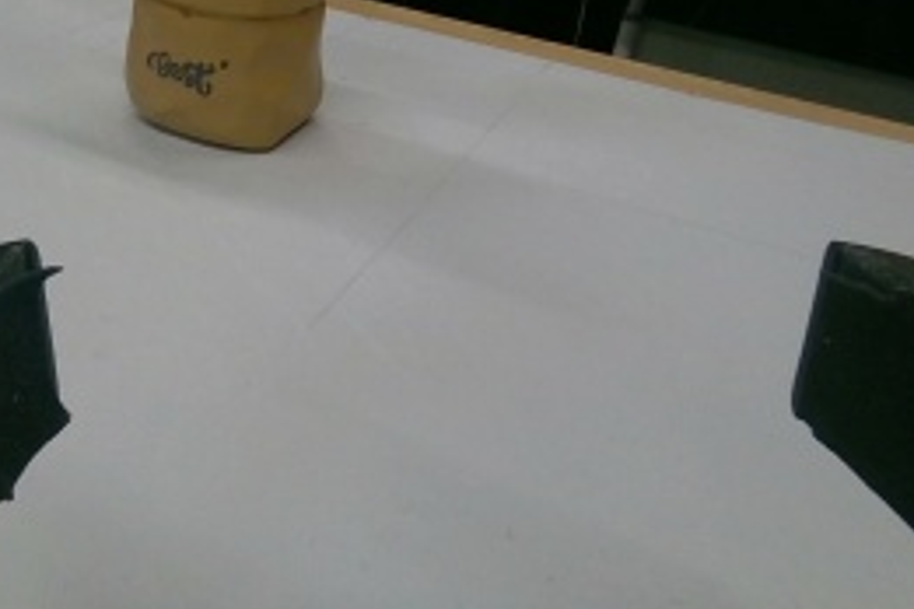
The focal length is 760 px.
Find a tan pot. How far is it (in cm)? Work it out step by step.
Location: (222, 78)
Edge pixels: (132, 28), (317, 40)
Size in the image = sqrt((317 - 132)^2 + (40 - 28)^2) = 185 px
Real size: about 7.5 cm
Distance = focal length * real size / size in the image = 760 * 7.5 / 185 = 30.8 cm
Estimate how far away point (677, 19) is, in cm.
160.0
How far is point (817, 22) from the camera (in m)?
1.470
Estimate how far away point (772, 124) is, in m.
0.387
